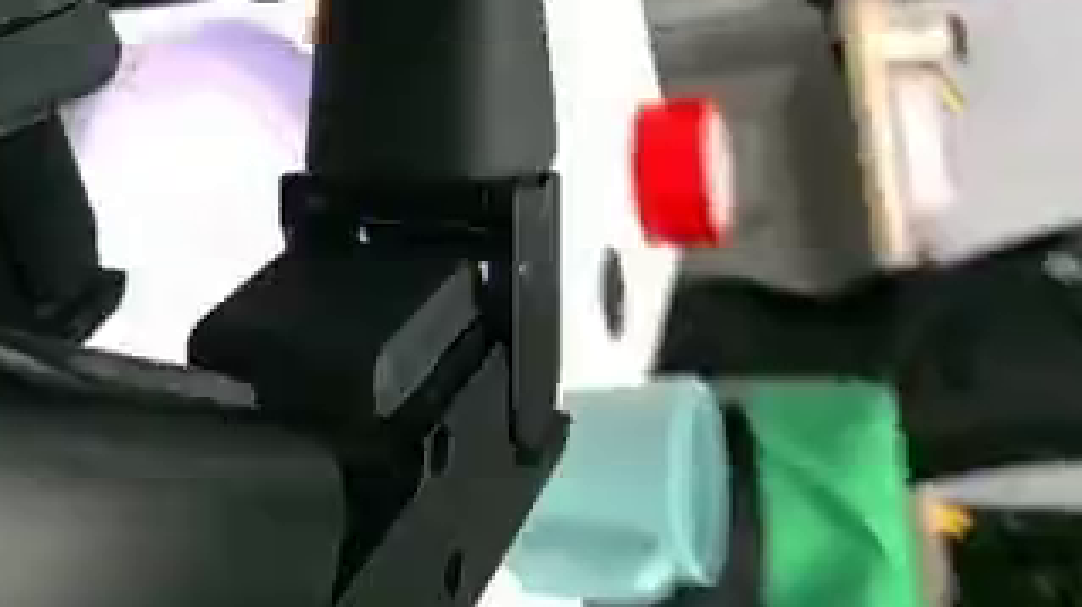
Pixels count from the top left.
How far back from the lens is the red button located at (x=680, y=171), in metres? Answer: About 0.801m.
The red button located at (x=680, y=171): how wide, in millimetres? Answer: It's about 60mm across.
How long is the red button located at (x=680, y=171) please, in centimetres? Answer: Around 9.3cm, longest side.
